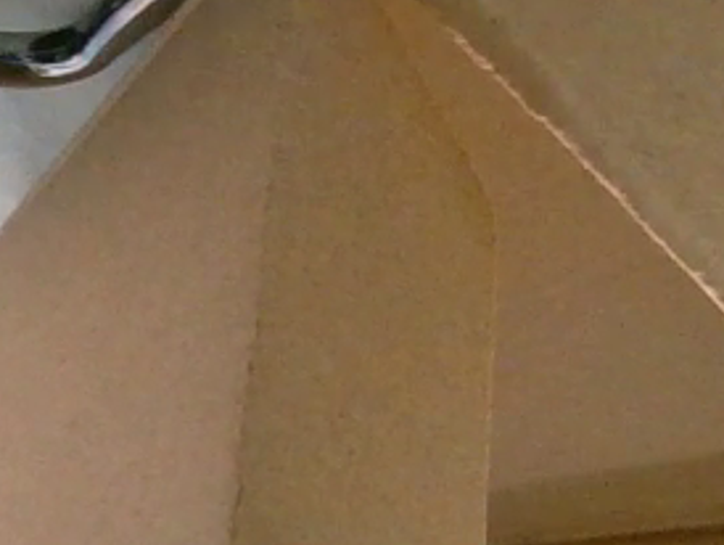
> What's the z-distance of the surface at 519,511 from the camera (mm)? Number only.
252
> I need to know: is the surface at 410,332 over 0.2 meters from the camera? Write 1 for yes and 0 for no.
0
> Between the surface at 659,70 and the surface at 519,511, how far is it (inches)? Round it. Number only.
6
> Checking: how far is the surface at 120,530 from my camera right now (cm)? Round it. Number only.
11
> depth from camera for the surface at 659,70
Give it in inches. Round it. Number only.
5
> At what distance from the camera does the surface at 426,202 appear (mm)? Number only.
136
